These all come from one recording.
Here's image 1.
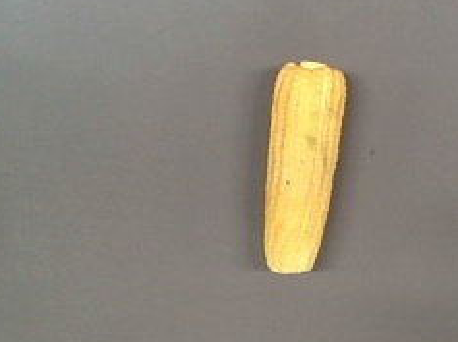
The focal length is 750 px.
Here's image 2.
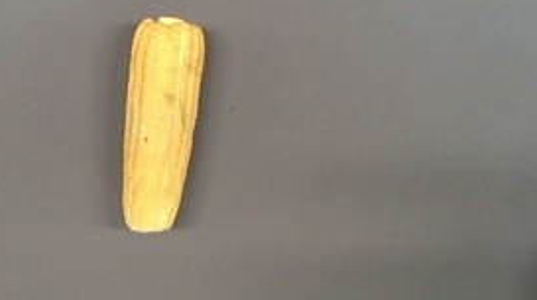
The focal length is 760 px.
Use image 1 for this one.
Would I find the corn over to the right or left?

right

